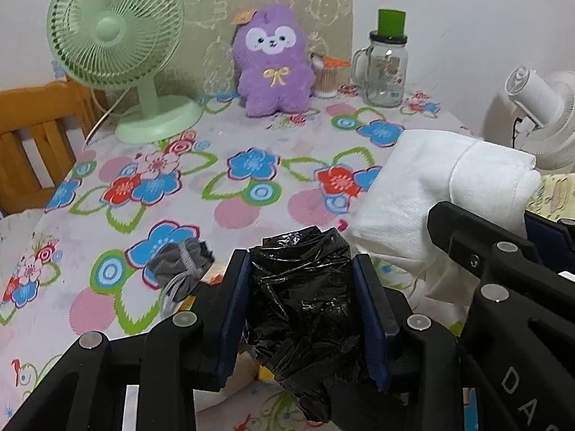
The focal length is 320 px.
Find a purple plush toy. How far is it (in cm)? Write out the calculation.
Location: (276, 80)
Edges: (237, 64), (306, 55)
Span in the image = √((306 - 237)² + (64 - 55)²) = 70 px
True span ≈ 13.0 cm
Depth = focal length · true span / span in the image = 320 · 13.0 / 70 = 59.4 cm
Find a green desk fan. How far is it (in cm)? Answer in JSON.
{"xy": [114, 16], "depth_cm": 34.5}
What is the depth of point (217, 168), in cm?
44.5
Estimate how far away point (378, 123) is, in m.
0.549
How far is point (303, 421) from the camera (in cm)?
18.4
